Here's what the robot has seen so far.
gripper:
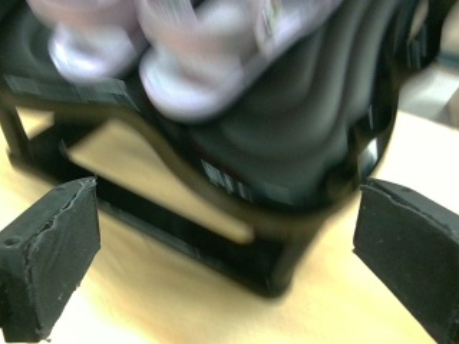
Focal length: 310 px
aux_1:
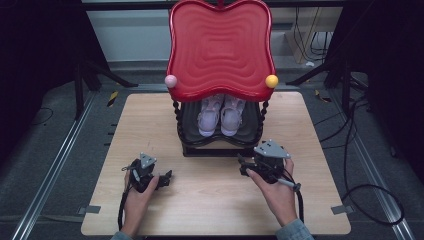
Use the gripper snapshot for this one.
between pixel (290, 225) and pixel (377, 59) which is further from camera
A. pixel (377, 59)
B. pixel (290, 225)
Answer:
A.
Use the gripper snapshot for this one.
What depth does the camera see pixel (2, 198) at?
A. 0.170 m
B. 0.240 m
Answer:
B.
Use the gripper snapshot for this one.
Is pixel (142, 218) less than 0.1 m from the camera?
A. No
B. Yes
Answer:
A.
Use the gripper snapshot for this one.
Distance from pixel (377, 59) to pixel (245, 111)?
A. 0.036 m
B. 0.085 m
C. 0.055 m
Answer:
B.
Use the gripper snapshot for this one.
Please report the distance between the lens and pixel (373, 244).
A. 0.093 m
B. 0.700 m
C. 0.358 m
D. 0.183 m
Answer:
A.
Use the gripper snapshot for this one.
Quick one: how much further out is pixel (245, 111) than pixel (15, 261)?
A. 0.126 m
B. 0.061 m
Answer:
A.
